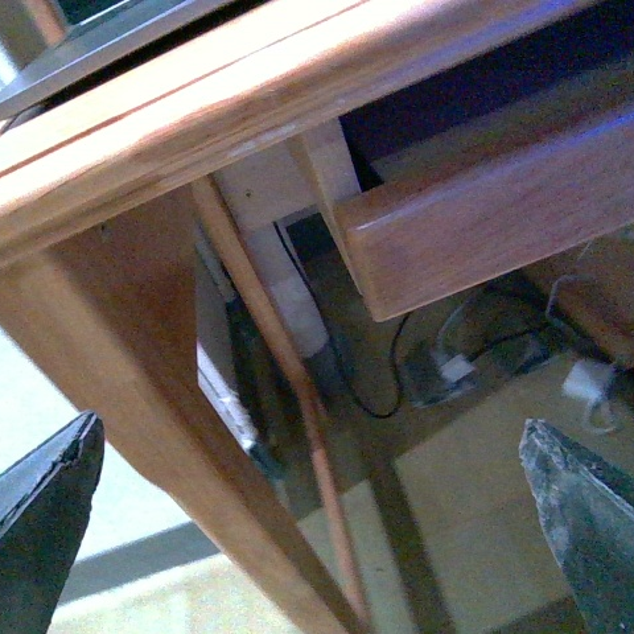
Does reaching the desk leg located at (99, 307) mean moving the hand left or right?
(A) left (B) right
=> (A)
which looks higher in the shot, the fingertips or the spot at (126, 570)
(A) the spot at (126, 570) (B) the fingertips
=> (B)
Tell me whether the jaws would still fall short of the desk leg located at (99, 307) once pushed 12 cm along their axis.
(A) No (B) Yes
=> (A)
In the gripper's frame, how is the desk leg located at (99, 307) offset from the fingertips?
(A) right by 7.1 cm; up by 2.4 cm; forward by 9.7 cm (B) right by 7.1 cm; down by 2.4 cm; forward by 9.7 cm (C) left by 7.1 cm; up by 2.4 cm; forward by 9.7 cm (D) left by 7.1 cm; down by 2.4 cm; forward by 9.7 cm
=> (D)
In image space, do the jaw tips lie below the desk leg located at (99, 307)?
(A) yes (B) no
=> (A)
